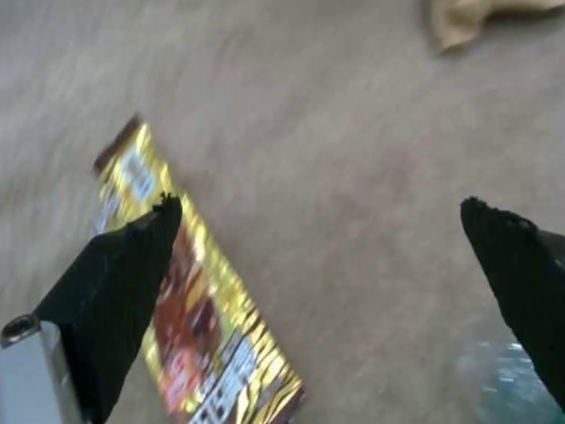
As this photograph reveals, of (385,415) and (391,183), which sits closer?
(385,415)

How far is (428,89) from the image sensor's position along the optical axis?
0.34 m

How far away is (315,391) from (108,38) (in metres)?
0.33

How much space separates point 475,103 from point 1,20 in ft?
1.62

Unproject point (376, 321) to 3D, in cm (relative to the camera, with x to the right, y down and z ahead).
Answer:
(7.1, 6.2, 25.5)

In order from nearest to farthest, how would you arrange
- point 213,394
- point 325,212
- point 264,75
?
point 213,394 → point 325,212 → point 264,75

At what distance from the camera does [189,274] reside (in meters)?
0.26

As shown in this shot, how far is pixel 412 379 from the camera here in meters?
0.24

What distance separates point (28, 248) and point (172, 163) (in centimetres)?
12.1

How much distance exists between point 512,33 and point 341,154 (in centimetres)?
23.7

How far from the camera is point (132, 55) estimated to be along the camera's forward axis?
353 millimetres

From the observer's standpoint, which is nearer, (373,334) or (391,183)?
(373,334)

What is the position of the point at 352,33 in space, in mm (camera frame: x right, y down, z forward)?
(75, -144, 365)

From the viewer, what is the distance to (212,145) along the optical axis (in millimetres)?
313

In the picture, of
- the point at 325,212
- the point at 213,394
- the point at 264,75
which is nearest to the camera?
the point at 213,394

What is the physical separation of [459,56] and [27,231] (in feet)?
1.39

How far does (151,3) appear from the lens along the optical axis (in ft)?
1.25

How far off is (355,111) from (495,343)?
7.38 inches

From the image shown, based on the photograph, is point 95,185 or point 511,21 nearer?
point 95,185

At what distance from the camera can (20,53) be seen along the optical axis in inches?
13.93

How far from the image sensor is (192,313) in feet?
0.81

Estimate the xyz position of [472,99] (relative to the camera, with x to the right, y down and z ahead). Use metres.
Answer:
(0.190, -0.084, 0.333)

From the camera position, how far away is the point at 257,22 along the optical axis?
37.0 cm
